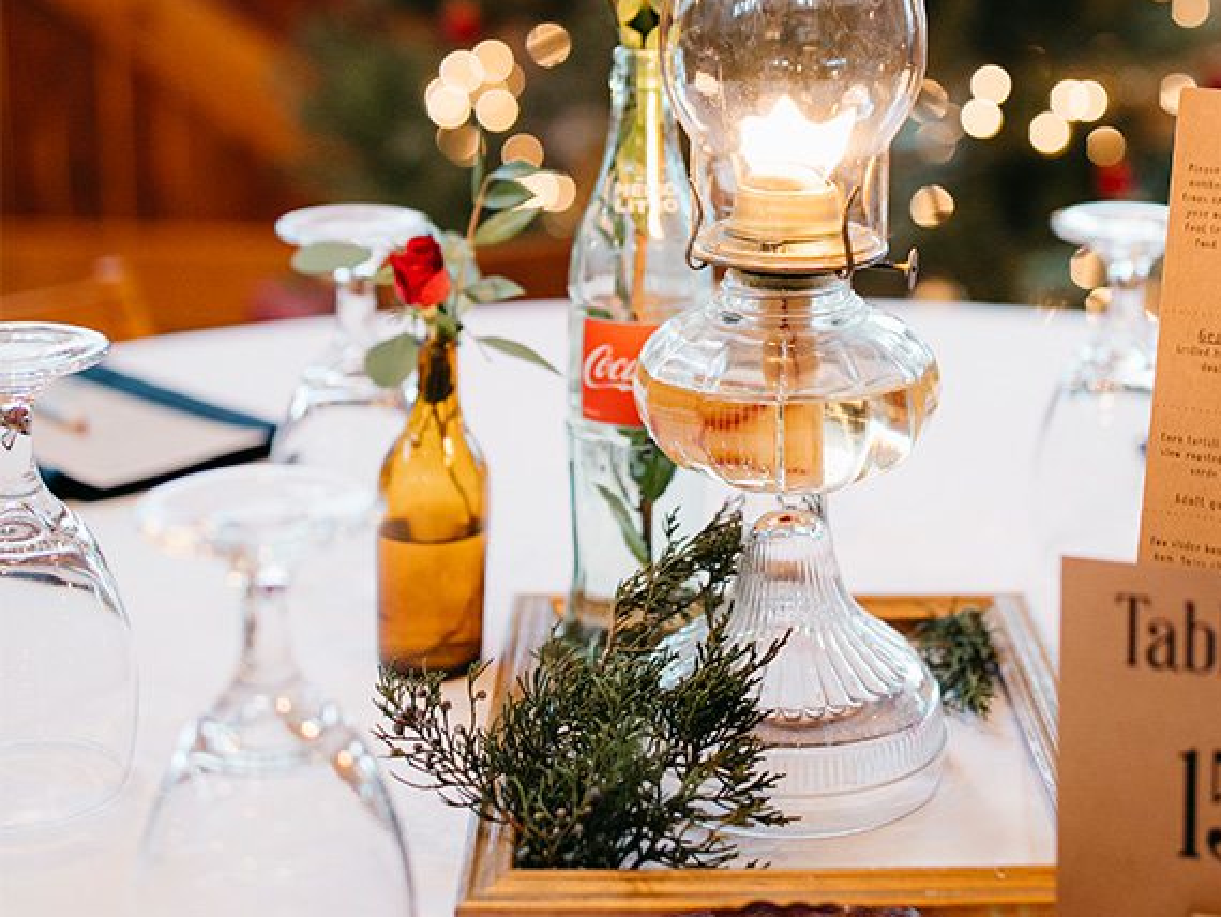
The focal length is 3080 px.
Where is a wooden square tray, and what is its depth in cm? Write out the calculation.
Pixel: (690, 890)
Edges: (463, 860), (1054, 868)
Apparent size = √((1054 - 463)² + (868 - 860)²) = 591 px
Real size ≈ 21.3 cm
Depth = focal length × real size / apparent size = 3080 × 21.3 / 591 = 111.0 cm
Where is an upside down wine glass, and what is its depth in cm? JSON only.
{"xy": [270, 845], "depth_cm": 99.7}
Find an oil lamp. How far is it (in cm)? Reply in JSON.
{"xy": [800, 230], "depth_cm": 122.0}
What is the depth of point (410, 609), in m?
1.30
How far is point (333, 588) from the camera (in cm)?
142.2
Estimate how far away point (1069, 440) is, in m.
1.46
